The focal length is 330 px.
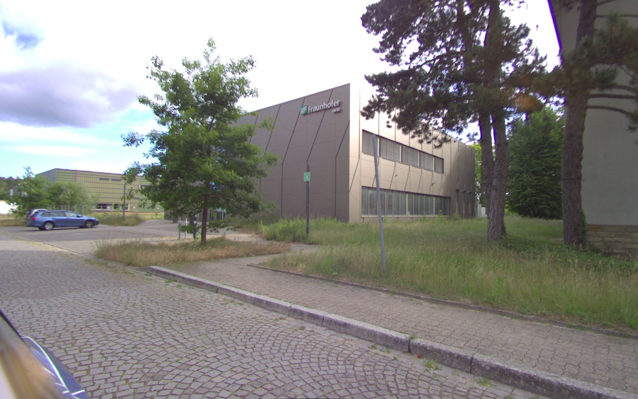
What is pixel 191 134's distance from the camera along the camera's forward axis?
991 cm

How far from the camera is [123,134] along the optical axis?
10110 millimetres

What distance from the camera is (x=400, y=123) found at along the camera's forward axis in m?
10.9

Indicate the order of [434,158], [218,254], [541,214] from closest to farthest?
[218,254]
[434,158]
[541,214]

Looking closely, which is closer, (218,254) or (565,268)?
(565,268)

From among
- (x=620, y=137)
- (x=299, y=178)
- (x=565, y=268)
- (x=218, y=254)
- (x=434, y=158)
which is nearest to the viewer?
(x=565, y=268)

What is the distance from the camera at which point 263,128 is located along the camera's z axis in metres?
11.3

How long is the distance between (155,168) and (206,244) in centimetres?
315

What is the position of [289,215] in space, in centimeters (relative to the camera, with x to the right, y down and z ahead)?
(-192, 128, 2611)

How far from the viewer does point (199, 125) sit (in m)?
11.1

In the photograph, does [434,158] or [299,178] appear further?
[434,158]

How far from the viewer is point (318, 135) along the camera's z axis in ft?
80.8

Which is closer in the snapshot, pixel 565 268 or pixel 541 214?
pixel 565 268

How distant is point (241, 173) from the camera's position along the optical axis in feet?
36.5

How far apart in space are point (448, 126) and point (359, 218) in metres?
14.7

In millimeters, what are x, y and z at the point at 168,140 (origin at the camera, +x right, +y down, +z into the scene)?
(-4652, -1811, 10596)

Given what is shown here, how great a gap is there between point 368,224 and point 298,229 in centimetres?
586

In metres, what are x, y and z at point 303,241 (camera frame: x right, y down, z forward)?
(-0.49, 1.93, 15.20)

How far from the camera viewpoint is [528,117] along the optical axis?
7794mm

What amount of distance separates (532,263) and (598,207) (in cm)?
979

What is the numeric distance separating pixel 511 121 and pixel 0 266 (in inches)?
533

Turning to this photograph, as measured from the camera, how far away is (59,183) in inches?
3002

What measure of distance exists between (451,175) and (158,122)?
34545 mm
